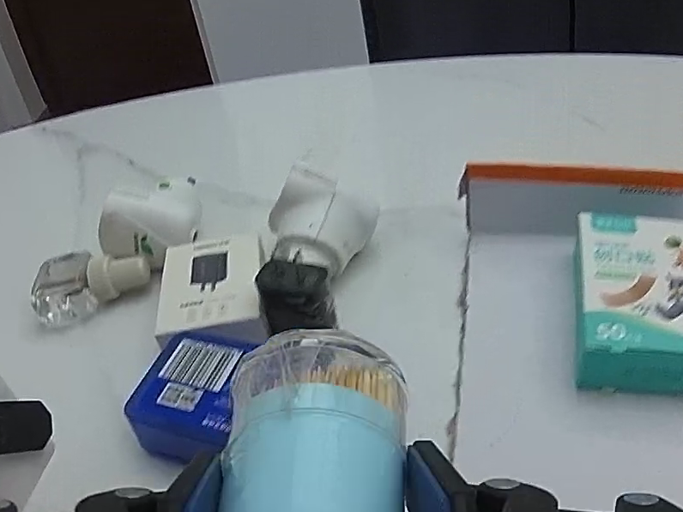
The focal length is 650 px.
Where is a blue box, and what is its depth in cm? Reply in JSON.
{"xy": [179, 405], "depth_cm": 28.8}
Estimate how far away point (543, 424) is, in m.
0.28
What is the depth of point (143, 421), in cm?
28.7
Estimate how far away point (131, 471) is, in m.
0.30
